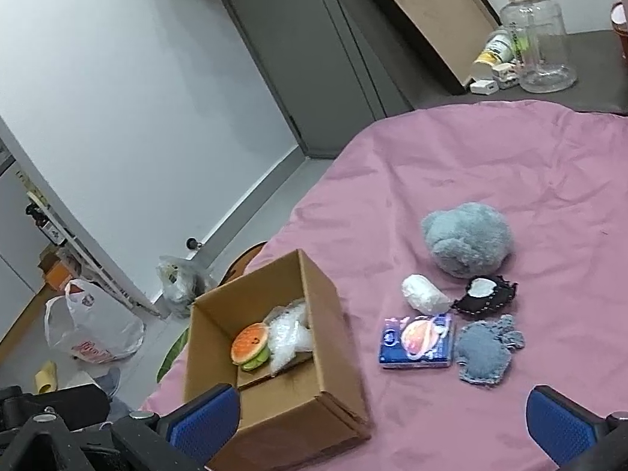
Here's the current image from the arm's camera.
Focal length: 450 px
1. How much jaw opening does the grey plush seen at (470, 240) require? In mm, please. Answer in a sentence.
It measures about 86 mm.
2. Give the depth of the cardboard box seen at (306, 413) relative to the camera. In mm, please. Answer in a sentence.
The camera is 335 mm from the cardboard box seen at (306, 413).
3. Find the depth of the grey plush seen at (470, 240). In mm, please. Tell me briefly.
433 mm, roughly.
